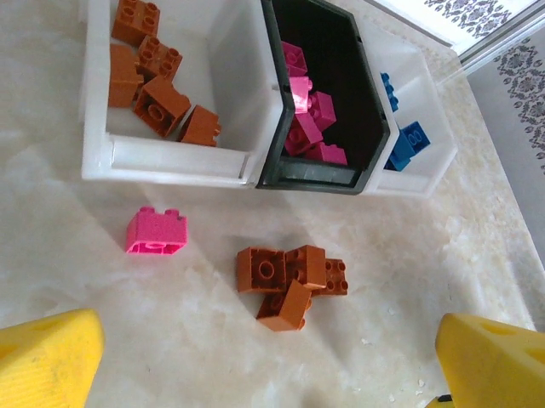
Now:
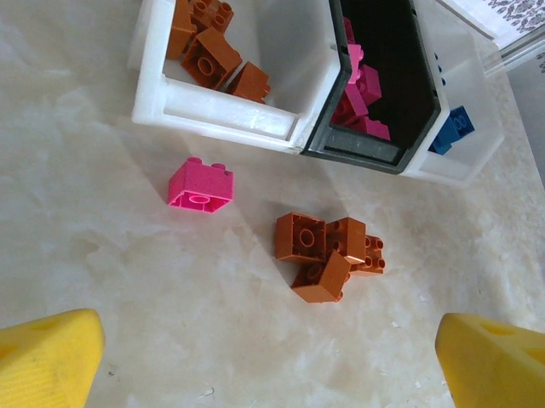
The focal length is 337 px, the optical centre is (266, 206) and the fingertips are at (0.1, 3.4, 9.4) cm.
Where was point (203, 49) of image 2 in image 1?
[152, 98]
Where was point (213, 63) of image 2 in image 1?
[162, 110]
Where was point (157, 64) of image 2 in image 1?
[100, 124]
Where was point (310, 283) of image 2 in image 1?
[272, 314]
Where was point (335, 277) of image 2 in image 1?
[295, 306]
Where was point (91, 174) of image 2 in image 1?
[46, 232]
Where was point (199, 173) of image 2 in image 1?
[152, 223]
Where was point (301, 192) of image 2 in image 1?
[261, 223]
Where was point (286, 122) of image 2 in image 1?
[237, 161]
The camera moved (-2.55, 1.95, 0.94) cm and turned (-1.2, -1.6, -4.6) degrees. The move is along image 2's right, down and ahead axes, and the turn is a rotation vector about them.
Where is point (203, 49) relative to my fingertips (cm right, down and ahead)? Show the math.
In image 1: (152, 98)
Lens distortion: small
With the camera's turn undone = (152, 98) rotated by (1.2, 1.6, 4.6) degrees = (171, 83)
Parallax in y = 83 - 49 = 34 px
Pixels from centre = 83 - 206 = -123 px
Depth = (focal length · move down - pixels from centre · move ahead) / parallax = (337 · 1.95 - (-123) · 0.94) / 34 = (657.15 - (-115.62)) / 34 = 772.77 / 34 = 22.7 cm
Right of the camera = (x - centre x) · depth / focal length = (203 - 266) · 22.7 / 337 = -4.2 cm
Down from the camera = (y - centre y) · depth / focal length = (49 - 206) · 22.7 / 337 = -10.6 cm
Offset = (right, down, depth) - fingertips = (-4.2, -10.6, 22.7) - (0.1, 3.4, 9.4) = (-4.3, -14.0, 13.3) cm
Is that point where the fingertips would close? no
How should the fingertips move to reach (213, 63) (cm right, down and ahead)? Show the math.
In image 1: (162, 110)
Lens distortion: small
With the camera's turn undone = (162, 110) rotated by (1.2, 1.6, 4.6) degrees = (180, 95)
Parallax in x = 180 - 213 = -33 px
Pixels from centre = 180 - 266 = -86 px
Depth = (focal length · move right - pixels from centre · move ahead) / parallax = (337 · (-2.55) - (-86) · 0.94) / (-33) = (-859.35 - (-80.84)) / (-33) = -778.51 / (-33) = 23.6 cm
Right of the camera ≈ -3.8 cm
Down from the camera ≈ -10.2 cm
Offset = (right, down, depth) - fingertips = (-3.8, -10.2, 23.6) - (0.1, 3.4, 9.4) = (-3.9, -13.6, 14.2) cm
Is that point where the fingertips would close? no
